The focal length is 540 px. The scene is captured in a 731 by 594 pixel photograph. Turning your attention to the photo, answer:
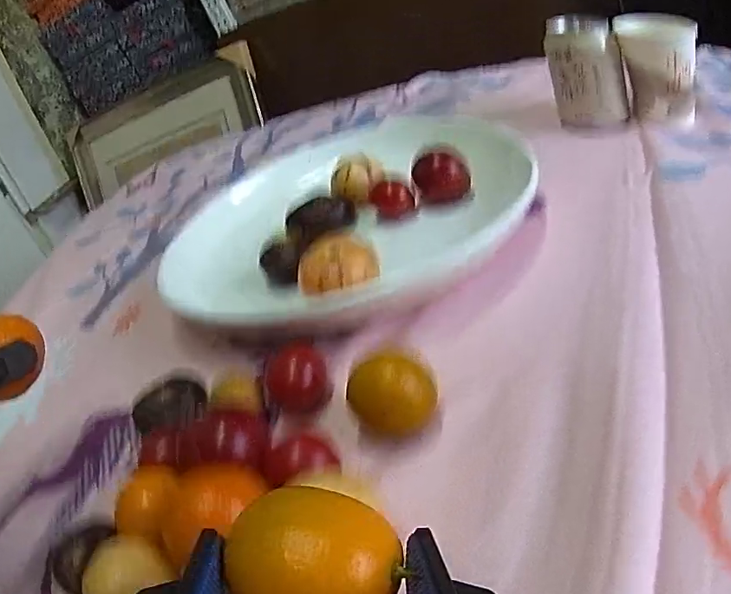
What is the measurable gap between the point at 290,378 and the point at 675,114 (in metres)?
0.372

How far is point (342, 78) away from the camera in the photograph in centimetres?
119.4

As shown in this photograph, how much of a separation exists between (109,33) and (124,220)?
3.632 feet

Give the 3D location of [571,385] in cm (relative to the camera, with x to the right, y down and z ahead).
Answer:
(8.6, 3.3, 20.8)

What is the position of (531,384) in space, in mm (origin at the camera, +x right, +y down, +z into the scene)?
(71, 35, 216)

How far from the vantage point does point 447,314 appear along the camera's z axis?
0.270m

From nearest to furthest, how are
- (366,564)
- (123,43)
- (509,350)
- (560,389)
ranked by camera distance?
(366,564)
(560,389)
(509,350)
(123,43)

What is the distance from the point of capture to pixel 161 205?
1.938 feet

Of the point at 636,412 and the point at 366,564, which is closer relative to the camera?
the point at 366,564

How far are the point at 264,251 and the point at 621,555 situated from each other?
0.852 feet

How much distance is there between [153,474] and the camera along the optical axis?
199 mm

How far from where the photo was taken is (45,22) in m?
1.315

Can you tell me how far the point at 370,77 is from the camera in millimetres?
1179

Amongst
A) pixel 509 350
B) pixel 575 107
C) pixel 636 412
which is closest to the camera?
pixel 636 412

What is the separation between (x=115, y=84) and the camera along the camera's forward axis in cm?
142.4

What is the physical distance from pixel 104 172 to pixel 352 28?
2.706 ft

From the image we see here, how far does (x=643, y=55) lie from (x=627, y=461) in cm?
33.5

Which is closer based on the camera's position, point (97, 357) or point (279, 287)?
point (279, 287)

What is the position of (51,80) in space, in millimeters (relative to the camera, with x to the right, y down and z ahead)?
(-960, -753, 1403)

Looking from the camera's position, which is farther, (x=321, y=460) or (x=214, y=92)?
(x=214, y=92)

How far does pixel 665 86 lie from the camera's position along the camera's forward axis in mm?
354

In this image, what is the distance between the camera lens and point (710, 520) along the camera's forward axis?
0.140 metres

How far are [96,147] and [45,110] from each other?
10.03 inches
